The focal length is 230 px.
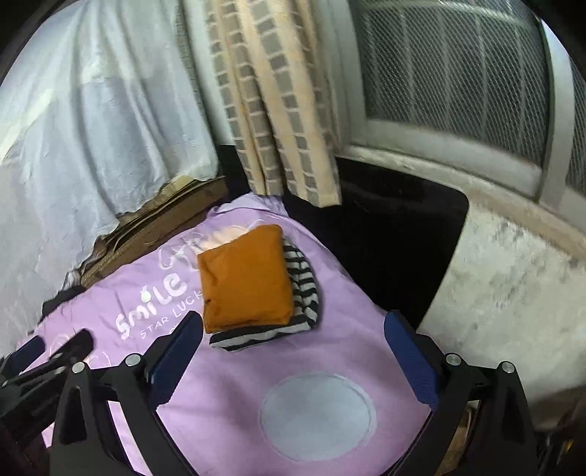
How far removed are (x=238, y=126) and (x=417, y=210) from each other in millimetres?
468

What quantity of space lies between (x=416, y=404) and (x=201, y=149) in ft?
3.14

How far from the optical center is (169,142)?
2.227ft

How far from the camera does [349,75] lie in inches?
17.92

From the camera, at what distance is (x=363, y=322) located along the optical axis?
0.35m

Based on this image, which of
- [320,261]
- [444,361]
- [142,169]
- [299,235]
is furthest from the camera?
[142,169]

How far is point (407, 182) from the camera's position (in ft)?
1.46

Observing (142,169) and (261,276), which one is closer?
(261,276)

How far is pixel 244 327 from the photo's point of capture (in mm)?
341

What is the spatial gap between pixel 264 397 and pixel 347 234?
51.9 cm

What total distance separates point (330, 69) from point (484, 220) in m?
0.51

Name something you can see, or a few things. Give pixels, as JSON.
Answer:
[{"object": "meshed window", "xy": [451, 70]}]

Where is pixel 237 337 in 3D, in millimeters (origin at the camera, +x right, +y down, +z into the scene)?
(-93, 145, 344)

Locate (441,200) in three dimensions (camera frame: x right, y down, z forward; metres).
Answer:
(0.311, -0.102, 0.398)

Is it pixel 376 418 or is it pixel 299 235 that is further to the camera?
pixel 299 235

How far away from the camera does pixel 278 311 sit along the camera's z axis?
32.6 cm

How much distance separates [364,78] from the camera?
46.0cm

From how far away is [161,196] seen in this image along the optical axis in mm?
712
